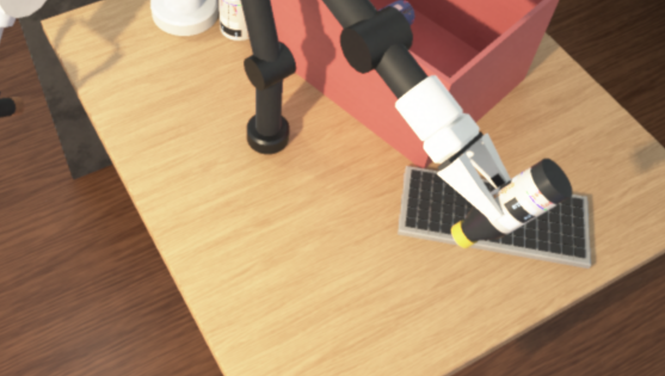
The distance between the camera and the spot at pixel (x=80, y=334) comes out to 6.7 feet.
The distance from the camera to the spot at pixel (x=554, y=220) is 4.1 feet.
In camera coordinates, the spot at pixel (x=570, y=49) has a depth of 9.2 feet.
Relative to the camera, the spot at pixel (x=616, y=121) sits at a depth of 4.6 feet.
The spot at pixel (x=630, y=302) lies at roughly 7.4 feet from the camera.
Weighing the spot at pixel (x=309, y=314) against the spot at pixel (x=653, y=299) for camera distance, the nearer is the spot at pixel (x=309, y=314).
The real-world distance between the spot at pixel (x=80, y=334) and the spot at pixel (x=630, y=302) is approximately 5.0 feet.
